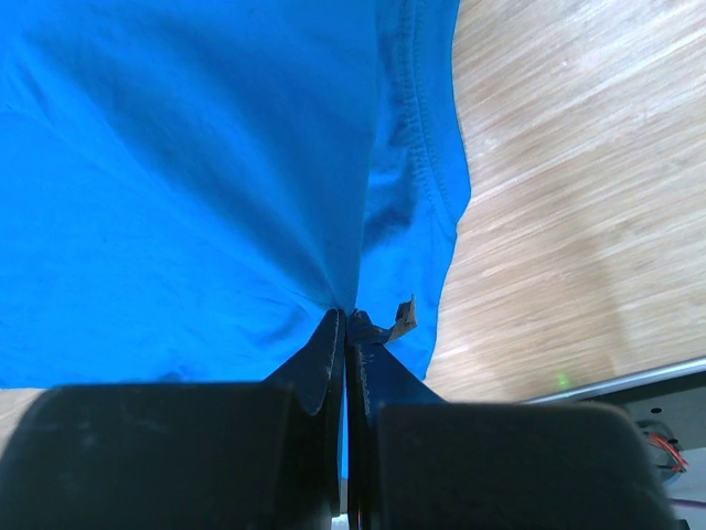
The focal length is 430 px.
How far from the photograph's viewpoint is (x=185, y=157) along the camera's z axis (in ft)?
0.718

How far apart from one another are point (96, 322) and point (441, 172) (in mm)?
284

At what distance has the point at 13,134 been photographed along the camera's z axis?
236 millimetres

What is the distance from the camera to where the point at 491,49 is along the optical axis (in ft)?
0.573

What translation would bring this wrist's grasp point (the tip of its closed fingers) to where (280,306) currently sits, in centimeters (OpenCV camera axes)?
(-4.6, 1.0, 13.9)

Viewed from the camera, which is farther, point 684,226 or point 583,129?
point 684,226

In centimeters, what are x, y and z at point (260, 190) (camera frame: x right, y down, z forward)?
(-4.8, -3.8, 22.3)

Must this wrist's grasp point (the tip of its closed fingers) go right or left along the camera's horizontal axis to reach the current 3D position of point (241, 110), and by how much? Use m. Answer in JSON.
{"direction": "left", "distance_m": 0.051}

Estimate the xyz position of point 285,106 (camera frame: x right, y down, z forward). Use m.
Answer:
(-0.032, -0.073, 0.200)

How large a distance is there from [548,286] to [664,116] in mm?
101

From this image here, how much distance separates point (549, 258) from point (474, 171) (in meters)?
0.068

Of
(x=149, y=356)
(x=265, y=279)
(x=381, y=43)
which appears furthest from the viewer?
(x=149, y=356)

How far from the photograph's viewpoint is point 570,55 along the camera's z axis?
172mm

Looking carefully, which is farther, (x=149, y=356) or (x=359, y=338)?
(x=149, y=356)

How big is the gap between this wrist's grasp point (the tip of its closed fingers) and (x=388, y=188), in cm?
8.9

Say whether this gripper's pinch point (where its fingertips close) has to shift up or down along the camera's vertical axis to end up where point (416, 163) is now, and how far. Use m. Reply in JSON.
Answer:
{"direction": "up", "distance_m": 0.066}

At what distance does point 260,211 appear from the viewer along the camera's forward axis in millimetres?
231

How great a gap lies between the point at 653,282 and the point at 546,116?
117 millimetres

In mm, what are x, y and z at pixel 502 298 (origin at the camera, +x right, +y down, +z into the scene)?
(88, 20, 256)

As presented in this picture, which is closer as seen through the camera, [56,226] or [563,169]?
[563,169]

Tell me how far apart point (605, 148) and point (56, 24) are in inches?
10.10

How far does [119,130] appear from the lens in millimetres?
215

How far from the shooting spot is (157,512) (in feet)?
0.094

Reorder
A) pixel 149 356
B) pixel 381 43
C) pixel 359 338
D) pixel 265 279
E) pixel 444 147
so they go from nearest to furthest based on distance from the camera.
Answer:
pixel 359 338 → pixel 381 43 → pixel 444 147 → pixel 265 279 → pixel 149 356

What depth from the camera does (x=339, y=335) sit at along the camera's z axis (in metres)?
0.115

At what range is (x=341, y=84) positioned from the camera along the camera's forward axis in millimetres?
190

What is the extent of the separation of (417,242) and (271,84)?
0.106 m
